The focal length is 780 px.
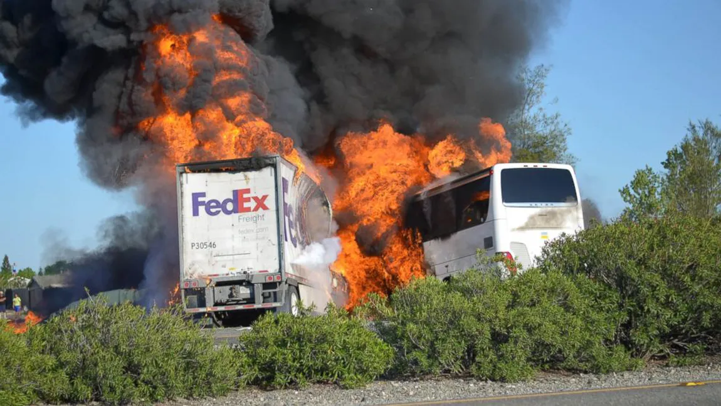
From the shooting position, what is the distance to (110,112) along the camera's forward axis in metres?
23.1

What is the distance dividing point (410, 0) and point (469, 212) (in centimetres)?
1091

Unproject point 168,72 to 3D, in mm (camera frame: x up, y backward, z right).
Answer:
(3626, -21609, -5343)

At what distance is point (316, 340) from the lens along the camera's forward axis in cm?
966

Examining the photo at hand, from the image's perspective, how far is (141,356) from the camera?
8.84 m

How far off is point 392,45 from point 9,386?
66.3 feet

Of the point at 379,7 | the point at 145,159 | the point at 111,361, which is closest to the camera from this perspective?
the point at 111,361

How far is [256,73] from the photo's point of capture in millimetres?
22453

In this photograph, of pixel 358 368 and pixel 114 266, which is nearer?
pixel 358 368

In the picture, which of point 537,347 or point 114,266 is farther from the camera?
point 114,266

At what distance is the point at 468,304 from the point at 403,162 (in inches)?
591

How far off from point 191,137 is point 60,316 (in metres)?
12.6

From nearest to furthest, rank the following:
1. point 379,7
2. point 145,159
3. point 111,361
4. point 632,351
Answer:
1. point 111,361
2. point 632,351
3. point 145,159
4. point 379,7

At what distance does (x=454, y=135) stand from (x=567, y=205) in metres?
8.18

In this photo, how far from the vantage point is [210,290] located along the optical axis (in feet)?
55.1

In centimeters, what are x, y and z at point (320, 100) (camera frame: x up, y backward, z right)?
(349, -2641, -137)

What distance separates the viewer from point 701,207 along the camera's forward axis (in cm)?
2964

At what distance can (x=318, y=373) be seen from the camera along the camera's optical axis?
31.7ft

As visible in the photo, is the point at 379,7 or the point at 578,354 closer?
the point at 578,354

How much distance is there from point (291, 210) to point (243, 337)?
7.90 m

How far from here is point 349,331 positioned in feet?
32.5

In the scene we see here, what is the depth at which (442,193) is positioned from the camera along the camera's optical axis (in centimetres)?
1986

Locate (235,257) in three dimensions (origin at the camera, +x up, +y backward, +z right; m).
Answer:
(-1.19, -16.89, -2.72)
